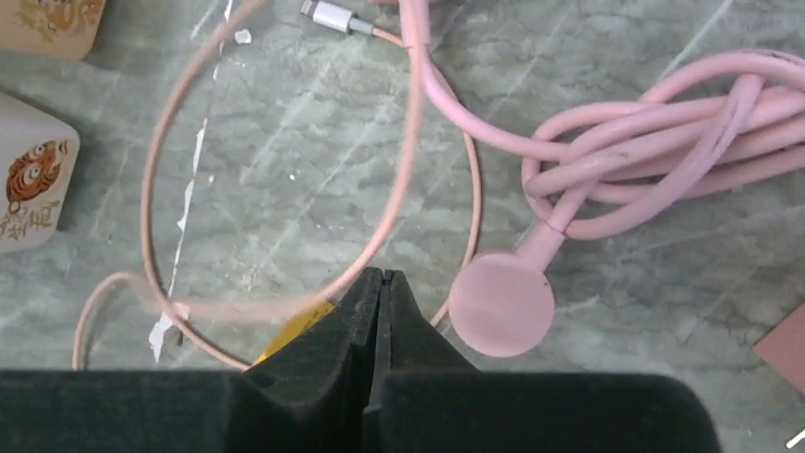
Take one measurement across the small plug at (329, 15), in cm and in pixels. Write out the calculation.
Real size ≈ 3.0 cm
Edges: (302, 6), (372, 29)
Size in pixels = √((372 − 302)² + (29 − 6)²) = 74 px
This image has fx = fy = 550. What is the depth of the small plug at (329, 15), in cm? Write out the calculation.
Depth = focal length × real size / size in pixels = 550 × 3.0 / 74 = 22.3 cm
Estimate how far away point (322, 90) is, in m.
0.222
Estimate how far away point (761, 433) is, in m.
0.216
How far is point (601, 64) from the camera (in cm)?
20.5
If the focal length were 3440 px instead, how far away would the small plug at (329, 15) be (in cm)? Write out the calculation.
Depth = focal length × real size / size in pixels = 3440 × 3.0 / 74 = 139.5 cm
